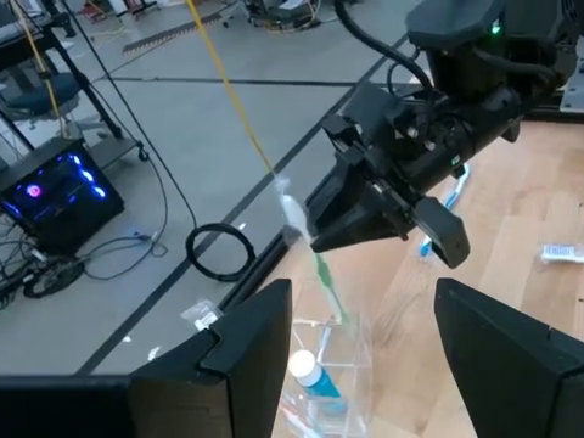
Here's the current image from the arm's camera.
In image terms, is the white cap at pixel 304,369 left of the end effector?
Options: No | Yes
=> Yes
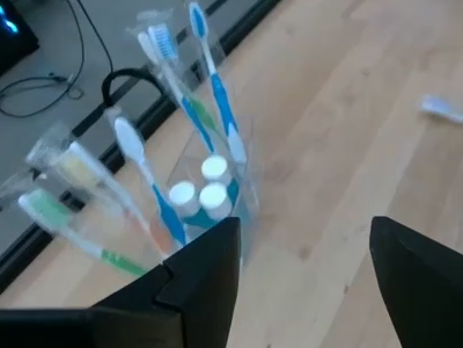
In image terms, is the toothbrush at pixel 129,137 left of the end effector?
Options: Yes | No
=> Yes
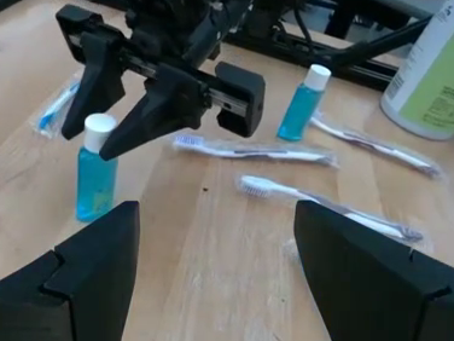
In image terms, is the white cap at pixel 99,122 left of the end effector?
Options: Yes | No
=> Yes
